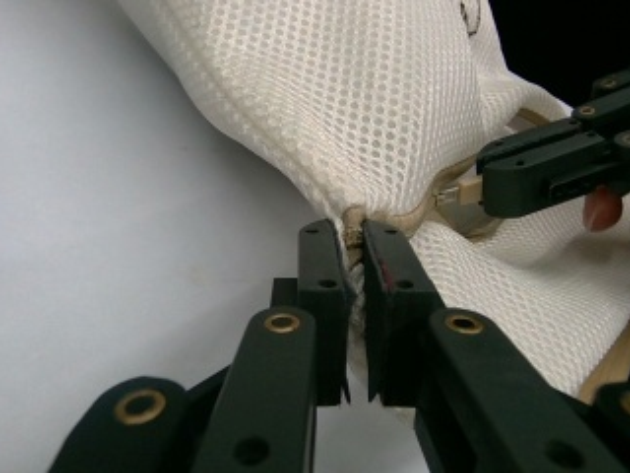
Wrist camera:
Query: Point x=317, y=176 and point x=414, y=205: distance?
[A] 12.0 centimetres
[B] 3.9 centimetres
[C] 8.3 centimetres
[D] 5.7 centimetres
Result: [B]
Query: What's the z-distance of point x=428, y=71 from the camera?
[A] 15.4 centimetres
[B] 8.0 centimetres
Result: [A]
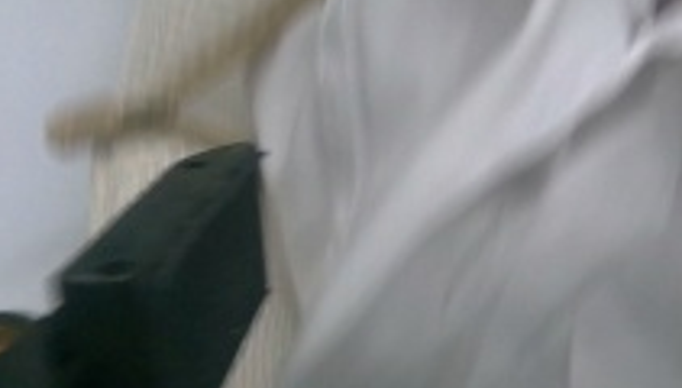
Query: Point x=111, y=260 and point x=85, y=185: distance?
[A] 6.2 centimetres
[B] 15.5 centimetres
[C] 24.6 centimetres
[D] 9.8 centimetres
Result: [B]
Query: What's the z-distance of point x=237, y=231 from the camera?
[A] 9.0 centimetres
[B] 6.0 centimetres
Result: [A]
